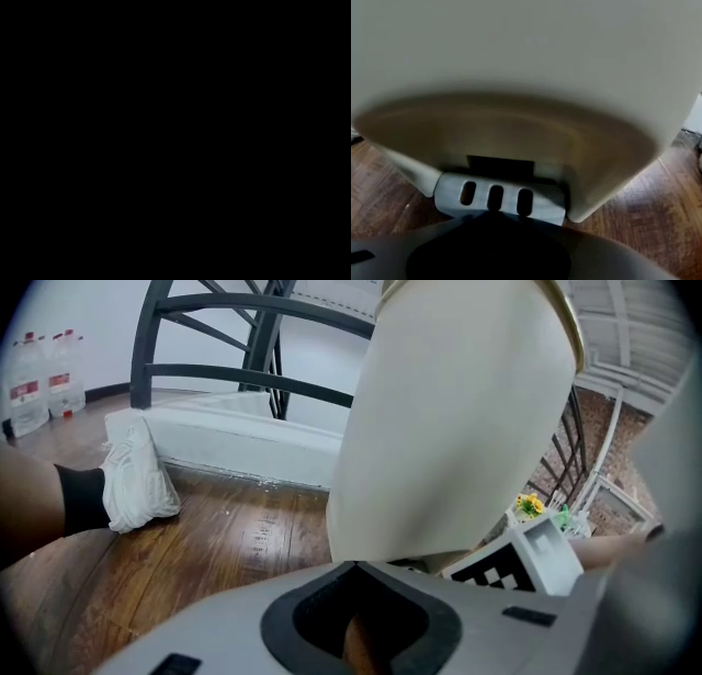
Q: Guess how far the grey slotted foot pedal at (499,197) is from the lens.
A: 108 millimeters
Q: Depth of the surface at (542,196) from the viewer?
A: 115 millimeters
Q: What's the z-distance of the surface at (394,190) from the camera?
A: 101 millimeters
Q: Depth estimate for the surface at (380,173), please.
A: 113 millimeters
Q: What is the distance between the camera and the surface at (445,176)?
A: 104 millimeters
